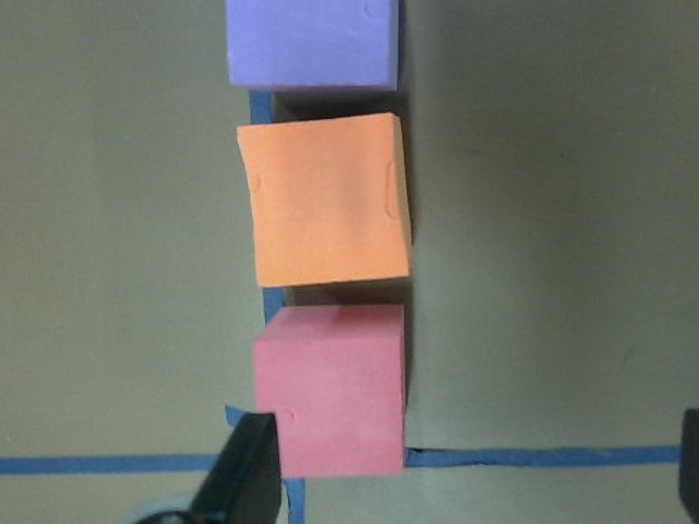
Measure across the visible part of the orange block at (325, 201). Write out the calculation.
Real size ≈ 6.1 cm
Edge pixels: (318, 120), (332, 280)
Size in the image = sqrt((332 - 318)^2 + (280 - 120)^2) = 161 px
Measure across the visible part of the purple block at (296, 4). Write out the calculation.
Real size ≈ 6.0 cm
Edge pixels: (227, 4), (397, 4)
Size in the image = 397 - 227 = 170 px
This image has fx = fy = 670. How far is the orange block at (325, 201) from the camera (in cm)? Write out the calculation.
Distance = focal length * real size / size in the image = 670 * 6.1 / 161 = 25.4 cm
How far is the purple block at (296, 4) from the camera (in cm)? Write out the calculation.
Distance = focal length * real size / size in the image = 670 * 6.0 / 170 = 23.6 cm
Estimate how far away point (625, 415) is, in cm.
33.2
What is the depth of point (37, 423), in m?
0.332
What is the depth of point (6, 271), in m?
0.318
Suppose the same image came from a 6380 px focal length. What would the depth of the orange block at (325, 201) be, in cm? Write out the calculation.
Distance = focal length * real size / size in the image = 6380 * 6.1 / 161 = 241.7 cm
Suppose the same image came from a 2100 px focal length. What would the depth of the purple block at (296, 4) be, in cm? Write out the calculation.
Distance = focal length * real size / size in the image = 2100 * 6.0 / 170 = 74.1 cm
